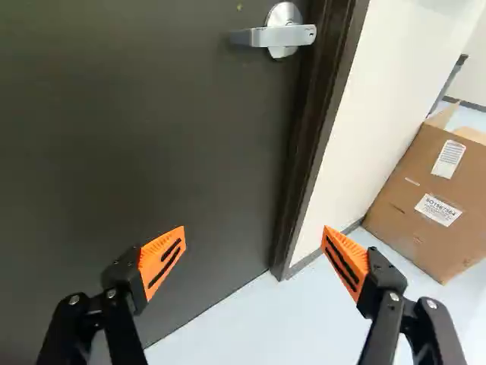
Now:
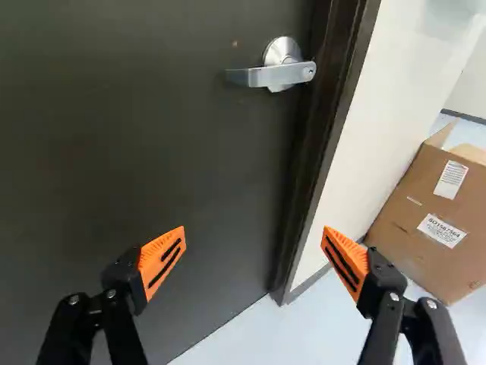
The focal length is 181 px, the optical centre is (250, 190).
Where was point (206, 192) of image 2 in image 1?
[210, 159]
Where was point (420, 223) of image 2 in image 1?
[417, 203]
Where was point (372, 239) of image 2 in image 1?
[370, 220]
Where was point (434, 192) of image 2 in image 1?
[432, 172]
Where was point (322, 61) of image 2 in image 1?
[322, 29]
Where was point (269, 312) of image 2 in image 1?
[268, 288]
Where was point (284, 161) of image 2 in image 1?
[285, 133]
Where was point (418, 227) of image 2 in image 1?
[416, 207]
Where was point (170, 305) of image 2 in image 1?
[176, 271]
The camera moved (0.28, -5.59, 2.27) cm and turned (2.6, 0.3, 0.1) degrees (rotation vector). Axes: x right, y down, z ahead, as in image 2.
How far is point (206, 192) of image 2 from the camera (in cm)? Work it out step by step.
In image 1: (210, 159)
Lens distortion: small
Without the rotation = (210, 159) rotated by (-2.6, -0.3, -0.1) degrees = (209, 167)
Shift in y = 167 - 192 = -25 px
Pixels from centre = 167 - 190 = -23 px
Depth = (focal length * move down - pixels from centre * move ahead) / shift = (181 * (-5.59) - (-23) * 2.27) / (-25) = (-1011.79 - (-52.21)) / (-25) = -959.58 / (-25) = 38.4 cm
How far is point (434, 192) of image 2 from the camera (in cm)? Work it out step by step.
In image 1: (432, 172)
Lens distortion: too large to triangulate
Depth by eye: about 77.1 cm
